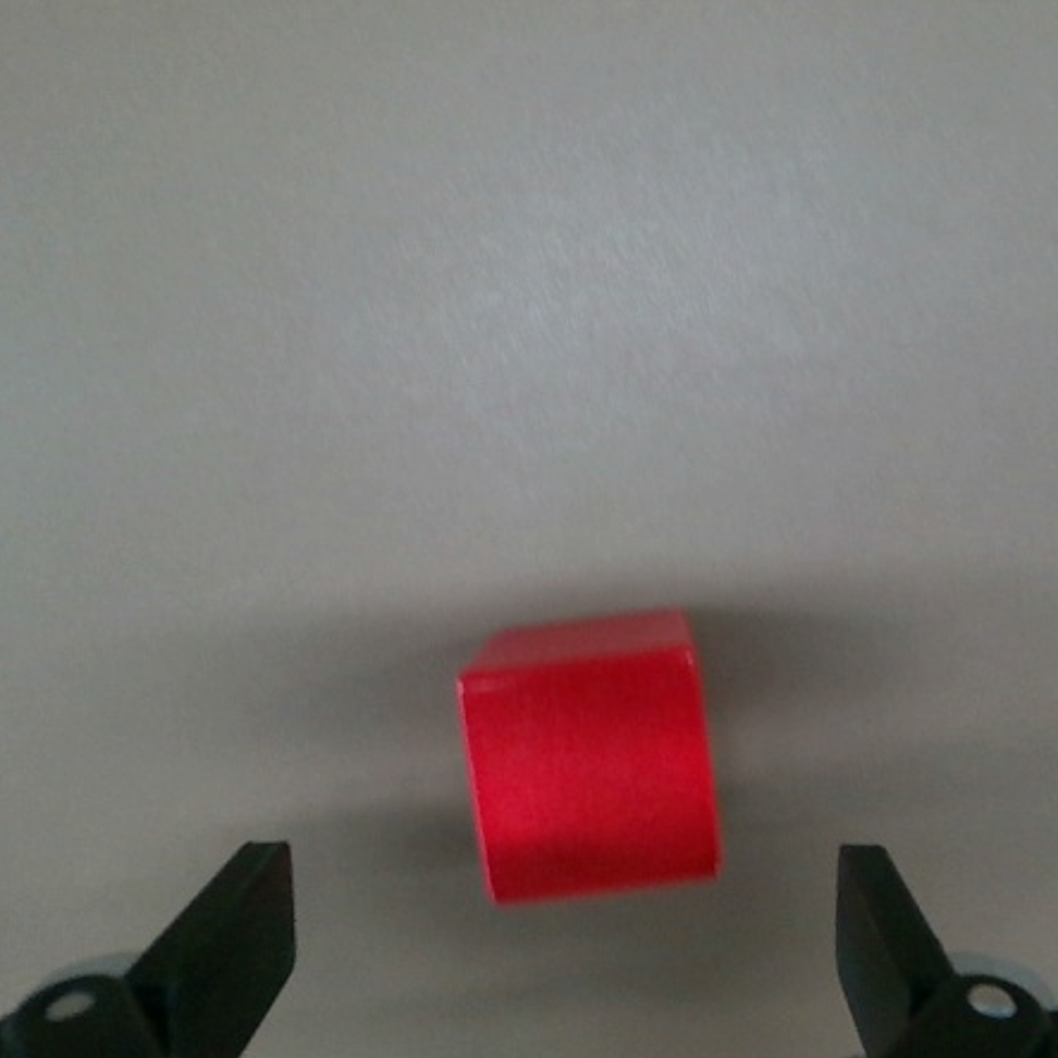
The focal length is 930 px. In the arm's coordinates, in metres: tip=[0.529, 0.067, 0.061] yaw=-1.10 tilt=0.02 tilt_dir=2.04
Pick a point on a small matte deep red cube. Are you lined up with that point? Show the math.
Small matte deep red cube: pixel (583, 710)
Going straight down, the gripper lands at: (576, 819)
Gap right in the picture ≈ 0.002 m
Gap up in the picture ≈ 0.023 m
Picture right, in the arm's axes = (cos(yaw), sin(yaw)) = (cos(-1.10), sin(-1.10)) = (0.454, -0.891)
Picture up, in the arm's axes = (-sin(yaw), cos(yaw)) = (0.891, 0.454)
Move = gap right · picture right + gap up · picture up = 0.002 · (0.454, -0.891) + 0.023 · (0.891, 0.454) = (0.021, 0.009) m
New position = tip + move = (0.529, 0.067) + (0.021, 0.009) = (0.550, 0.076) m
Distance to move = √(0.021² + 0.009²) = 0.023 m
Lined up (within 0.02 m)? 0.023 ≥ 0.02, so no
